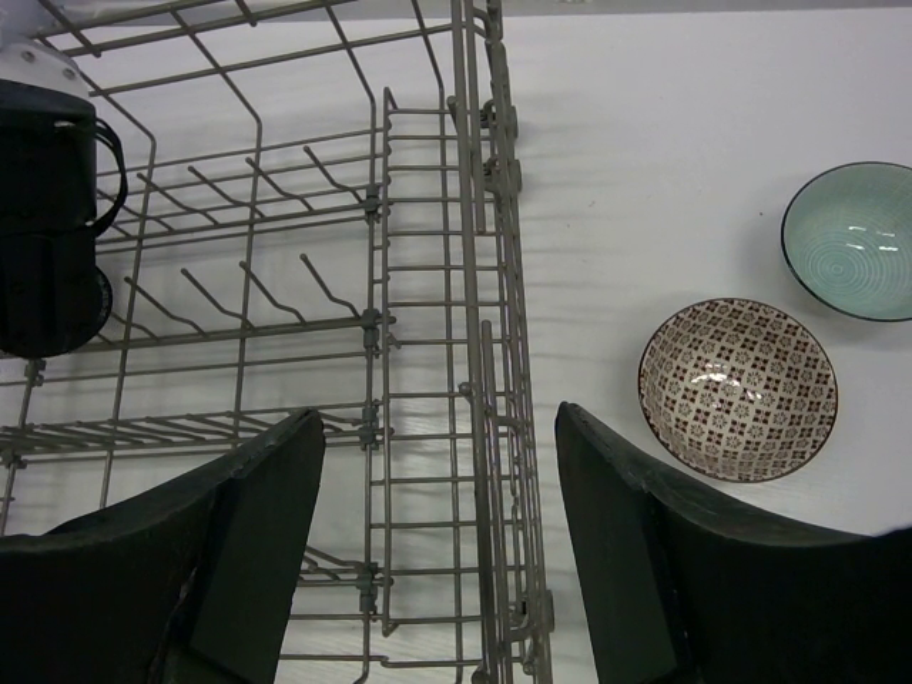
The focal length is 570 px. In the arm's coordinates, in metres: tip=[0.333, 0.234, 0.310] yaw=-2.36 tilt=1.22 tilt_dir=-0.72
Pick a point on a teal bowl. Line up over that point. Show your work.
Teal bowl: pixel (847, 224)
Going straight down, the gripper lands at: (527, 497)
Offset right in the picture: about 0.233 m
Offset up in the picture: about 0.176 m
Picture right, in the arm's axes = (cos(yaw), sin(yaw)) = (cos(-2.36), sin(-2.36)) = (-0.710, -0.704)
Picture up, in the arm's axes = (-sin(yaw), cos(yaw)) = (0.704, -0.710)
Move = offset right * picture right + offset up * picture up = 0.233 * (-0.710, -0.704) + 0.176 * (0.704, -0.710) = (-0.042, -0.289) m
New position = tip + move = (0.333, 0.234) + (-0.042, -0.289) = (0.291, -0.055) m
Length of the move = sqrt((-0.042)^2 + (-0.289)^2) = 0.292 m
Lined up before the move (within 0.02 m)? 0.292 >= 0.02, so no
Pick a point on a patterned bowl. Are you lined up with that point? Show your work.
Patterned bowl: pixel (736, 376)
Going straight down, the gripper lands at: (527, 497)
Offset right in the picture: about 0.150 m
Offset up in the picture: about 0.078 m
Picture right, in the arm's axes = (cos(yaw), sin(yaw)) = (cos(-2.36), sin(-2.36)) = (-0.710, -0.704)
Picture up, in the arm's axes = (-sin(yaw), cos(yaw)) = (0.704, -0.710)
Move = offset right * picture right + offset up * picture up = 0.150 * (-0.710, -0.704) + 0.078 * (0.704, -0.710) = (-0.052, -0.161) m
New position = tip + move = (0.333, 0.234) + (-0.052, -0.161) = (0.281, 0.073) m
Length of the move = sqrt((-0.052)^2 + (-0.161)^2) = 0.169 m
Lined up (within 0.02 m)? 0.169 >= 0.02, so no
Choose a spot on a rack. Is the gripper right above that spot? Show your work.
Rack: pixel (331, 270)
Going straight down, the gripper lands at: (527, 497)
Offset right in the picture: about -0.152 m
Offset up in the picture: about 0.183 m
Picture right, in the arm's axes = (cos(yaw), sin(yaw)) = (cos(-2.36), sin(-2.36)) = (-0.710, -0.704)
Picture up, in the arm's axes = (-sin(yaw), cos(yaw)) = (0.704, -0.710)
Move = offset right * picture right + offset up * picture up = -0.152 * (-0.710, -0.704) + 0.183 * (0.704, -0.710) = (0.237, -0.023) m
New position = tip + move = (0.333, 0.234) + (0.237, -0.023) = (0.570, 0.211) m
Length of the move = sqrt(0.237^2 + (-0.023)^2) = 0.238 m
Lined up (within 0.02 m)? 0.238 >= 0.02, so no
